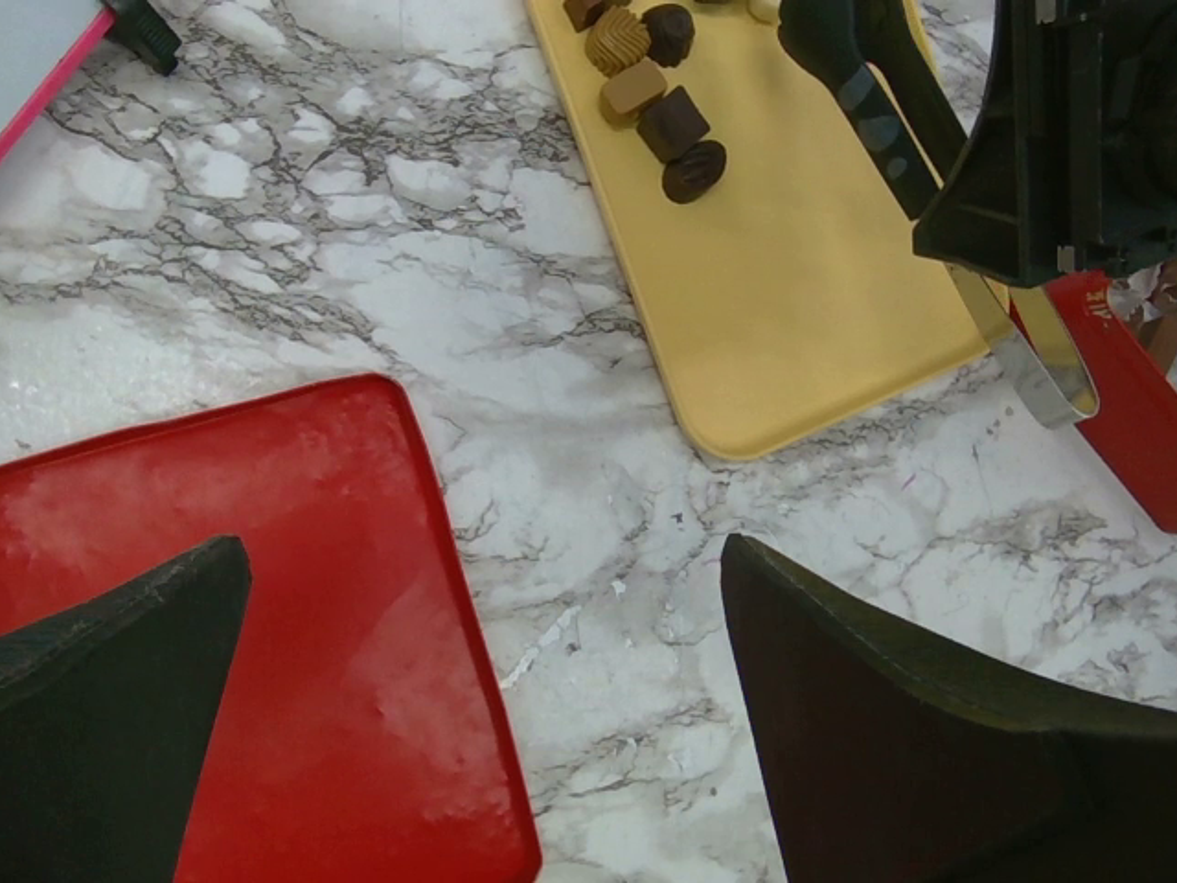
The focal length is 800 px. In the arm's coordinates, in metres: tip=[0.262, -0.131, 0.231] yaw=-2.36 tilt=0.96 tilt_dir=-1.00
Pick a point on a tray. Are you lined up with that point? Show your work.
Tray: pixel (365, 780)
Spot straight below the gripper: (362, 522)
Error right in the image ≈ 0.002 m
Error up in the image ≈ -0.115 m
Image right, in the arm's axes = (cos(yaw), sin(yaw)) = (cos(-2.36), sin(-2.36)) = (-0.710, -0.704)
Image up, in the arm's axes = (-sin(yaw), cos(yaw)) = (0.704, -0.710)
Move = error right × image right + error up × image up = 0.002 × (-0.710, -0.704) + (-0.115) × (0.704, -0.710) = (-0.082, 0.080) m
New position = tip + move = (0.262, -0.131) + (-0.082, 0.080) = (0.180, -0.051) m
Length of the move = √((-0.082)² + 0.080²) = 0.115 m
Lined up (within 0.02 m)? 0.115 ≥ 0.02, so no
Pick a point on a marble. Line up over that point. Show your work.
Marble: pixel (282, 219)
Spot straight below the gripper: (362, 522)
Error right in the image ≈ -0.037 m
Error up in the image ≈ 0.135 m
Image right, in the arm's axes = (cos(yaw), sin(yaw)) = (cos(-2.36), sin(-2.36)) = (-0.710, -0.704)
Image up, in the arm's axes = (-sin(yaw), cos(yaw)) = (0.704, -0.710)
Move = error right × image right + error up × image up = -0.037 × (-0.710, -0.704) + 0.135 × (0.704, -0.710) = (0.121, -0.070) m
New position = tip + move = (0.262, -0.131) + (0.121, -0.070) = (0.383, -0.201) m
Length of the move = √(0.121² + (-0.070)²) = 0.140 m
Already lined up (within 0.02 m)? 0.140 ≥ 0.02, so no
